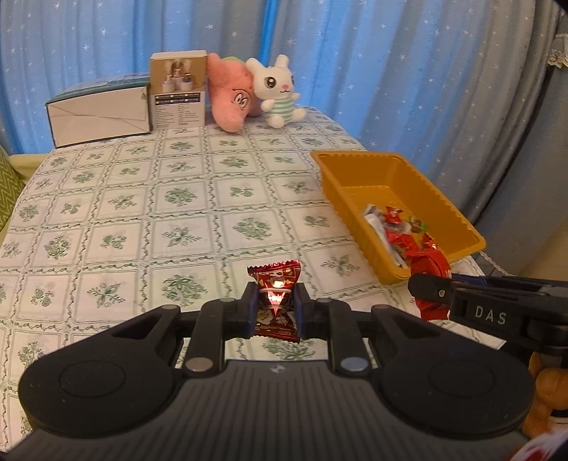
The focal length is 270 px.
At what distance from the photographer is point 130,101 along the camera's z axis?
489 mm

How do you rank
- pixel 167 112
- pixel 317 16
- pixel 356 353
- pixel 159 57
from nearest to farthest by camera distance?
pixel 356 353 < pixel 159 57 < pixel 167 112 < pixel 317 16

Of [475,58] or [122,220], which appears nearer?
[122,220]

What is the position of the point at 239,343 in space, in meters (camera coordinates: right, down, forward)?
(-0.038, 0.124, 0.253)

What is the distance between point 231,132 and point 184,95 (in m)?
0.148

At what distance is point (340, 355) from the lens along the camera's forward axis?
6.4cm

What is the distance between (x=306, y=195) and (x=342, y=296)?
200 mm

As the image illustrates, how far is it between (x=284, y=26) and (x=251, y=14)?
0.358 ft

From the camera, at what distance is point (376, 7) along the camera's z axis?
2.029 ft

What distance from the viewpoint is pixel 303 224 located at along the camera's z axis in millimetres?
398

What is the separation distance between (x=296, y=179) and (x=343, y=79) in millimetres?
583

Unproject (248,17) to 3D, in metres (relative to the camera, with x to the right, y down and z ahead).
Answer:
(-0.082, -0.600, 0.595)

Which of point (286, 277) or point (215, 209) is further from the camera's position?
point (215, 209)

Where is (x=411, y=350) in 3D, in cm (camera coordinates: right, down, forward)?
(3.7, 3.5, 6.1)

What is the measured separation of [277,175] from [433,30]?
834mm

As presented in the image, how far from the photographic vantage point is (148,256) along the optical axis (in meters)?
0.315

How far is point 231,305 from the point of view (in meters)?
0.103

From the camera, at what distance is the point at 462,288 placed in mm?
129

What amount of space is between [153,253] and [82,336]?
5.76 inches

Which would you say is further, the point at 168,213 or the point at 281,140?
the point at 281,140

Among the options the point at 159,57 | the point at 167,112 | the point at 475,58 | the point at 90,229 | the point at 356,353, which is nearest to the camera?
the point at 356,353

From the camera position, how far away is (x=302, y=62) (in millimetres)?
730

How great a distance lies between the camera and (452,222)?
1.239ft
